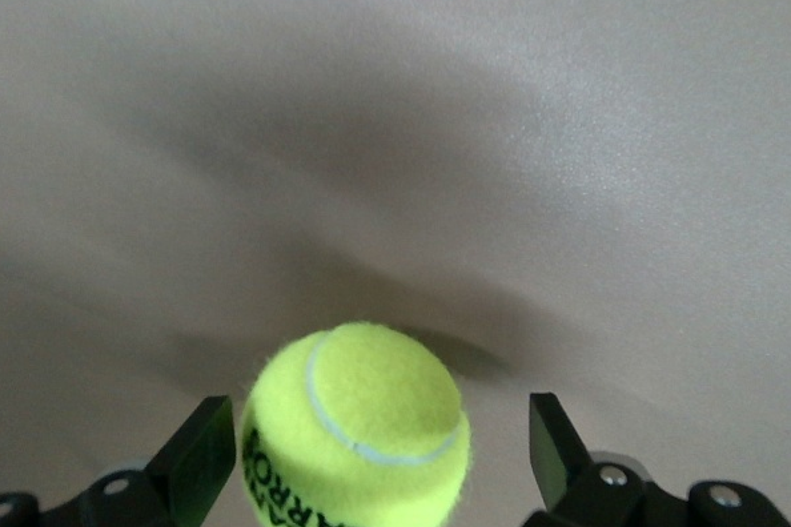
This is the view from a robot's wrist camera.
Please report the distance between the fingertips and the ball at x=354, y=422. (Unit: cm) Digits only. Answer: 4.6
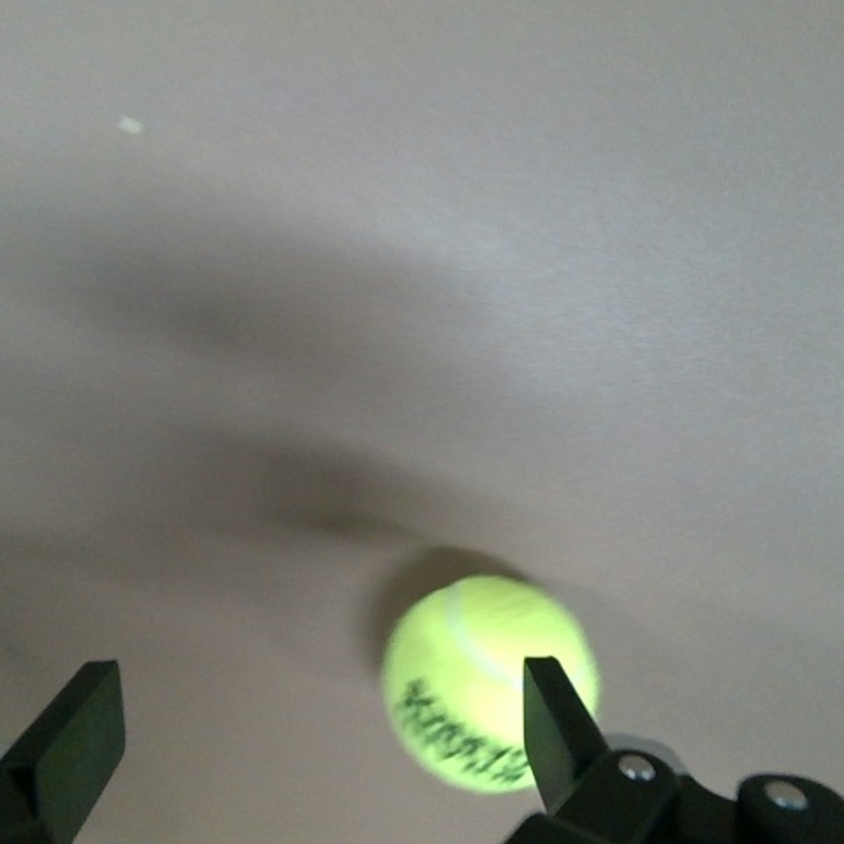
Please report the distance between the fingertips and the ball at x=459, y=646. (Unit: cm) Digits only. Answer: 5.4
